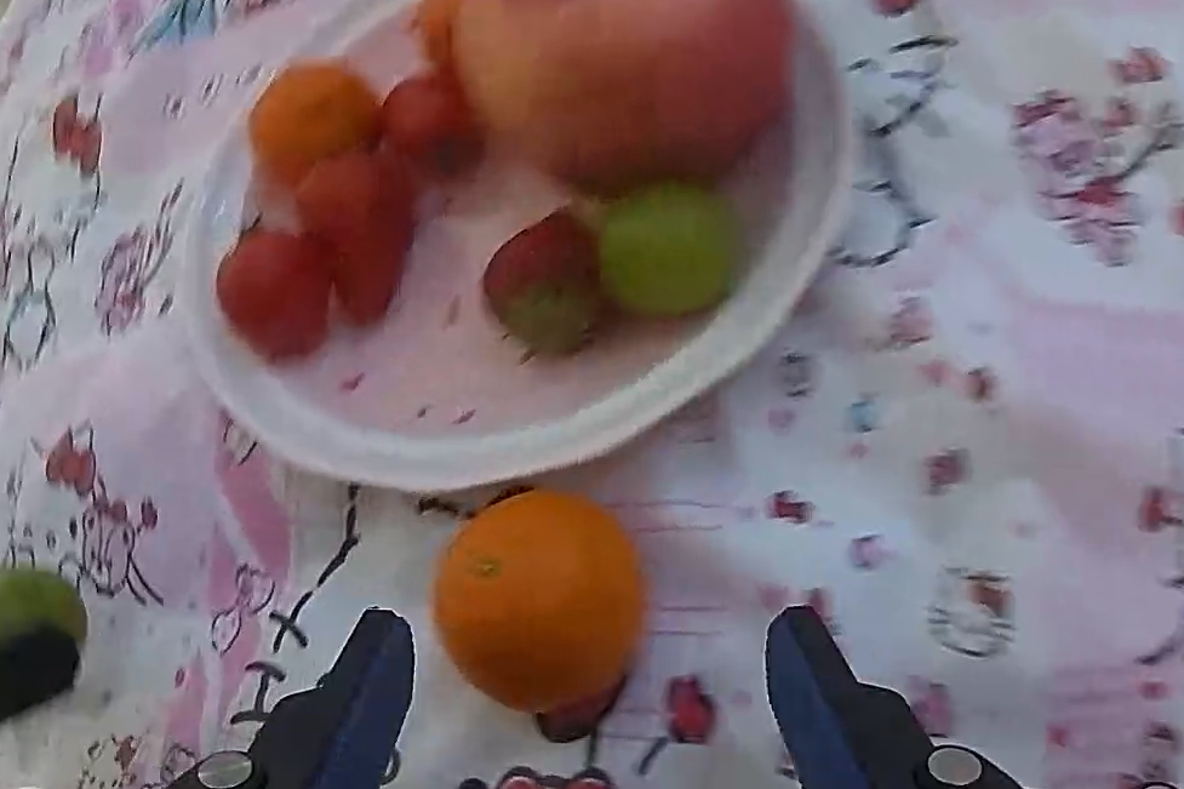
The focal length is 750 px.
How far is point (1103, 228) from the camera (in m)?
0.146
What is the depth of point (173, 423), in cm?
20.0
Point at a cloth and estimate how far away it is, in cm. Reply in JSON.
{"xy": [1167, 423], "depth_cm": 12.3}
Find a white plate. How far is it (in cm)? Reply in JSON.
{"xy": [421, 401], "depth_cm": 18.9}
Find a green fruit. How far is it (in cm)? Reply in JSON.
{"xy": [669, 243], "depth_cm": 15.9}
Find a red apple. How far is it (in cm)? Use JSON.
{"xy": [622, 40], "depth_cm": 13.8}
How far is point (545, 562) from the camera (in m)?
0.137
